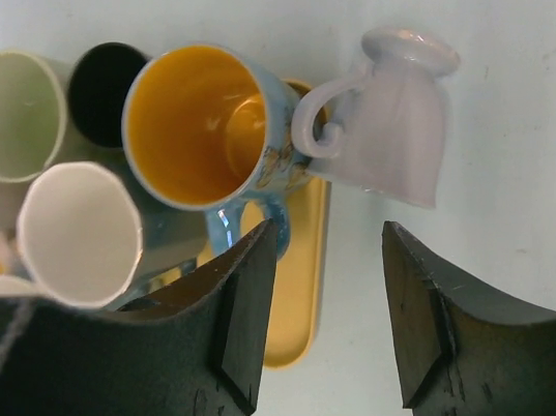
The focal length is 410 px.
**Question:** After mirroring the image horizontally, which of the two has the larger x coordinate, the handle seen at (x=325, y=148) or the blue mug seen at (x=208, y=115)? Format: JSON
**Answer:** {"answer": "the blue mug"}

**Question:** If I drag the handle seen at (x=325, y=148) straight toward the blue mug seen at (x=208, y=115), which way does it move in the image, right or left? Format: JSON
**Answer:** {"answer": "left"}

